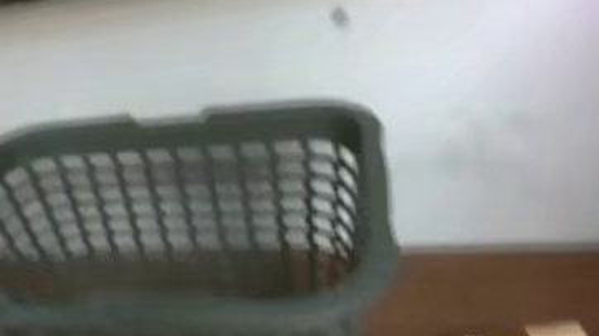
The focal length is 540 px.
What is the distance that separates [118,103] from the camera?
2.277 ft

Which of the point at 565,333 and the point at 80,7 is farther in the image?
the point at 80,7

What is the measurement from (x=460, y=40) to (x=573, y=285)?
32.9cm

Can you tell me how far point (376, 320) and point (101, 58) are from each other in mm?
475

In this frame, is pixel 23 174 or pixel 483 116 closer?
pixel 23 174

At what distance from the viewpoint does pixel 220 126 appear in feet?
1.87

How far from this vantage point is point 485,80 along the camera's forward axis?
0.66 metres

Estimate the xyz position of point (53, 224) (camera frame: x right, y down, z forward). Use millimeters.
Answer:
(-304, 69, 626)

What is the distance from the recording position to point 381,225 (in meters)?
0.38

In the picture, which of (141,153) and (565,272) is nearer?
(141,153)

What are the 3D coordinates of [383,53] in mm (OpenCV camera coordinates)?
(92, -131, 647)

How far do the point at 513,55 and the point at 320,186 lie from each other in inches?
10.10

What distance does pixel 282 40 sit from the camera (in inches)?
25.35

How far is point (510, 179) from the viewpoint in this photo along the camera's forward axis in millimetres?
727

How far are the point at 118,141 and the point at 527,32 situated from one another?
0.46m

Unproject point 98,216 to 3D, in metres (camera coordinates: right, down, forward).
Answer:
(-0.255, 0.061, 0.651)

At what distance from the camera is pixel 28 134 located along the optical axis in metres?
0.57

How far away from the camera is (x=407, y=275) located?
740mm

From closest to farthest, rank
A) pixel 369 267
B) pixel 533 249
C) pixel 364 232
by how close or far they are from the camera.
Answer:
pixel 369 267 < pixel 364 232 < pixel 533 249

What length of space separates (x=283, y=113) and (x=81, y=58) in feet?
0.96

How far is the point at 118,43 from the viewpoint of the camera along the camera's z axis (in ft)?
2.14

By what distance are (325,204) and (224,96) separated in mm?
193

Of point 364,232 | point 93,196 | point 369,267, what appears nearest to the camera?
point 369,267
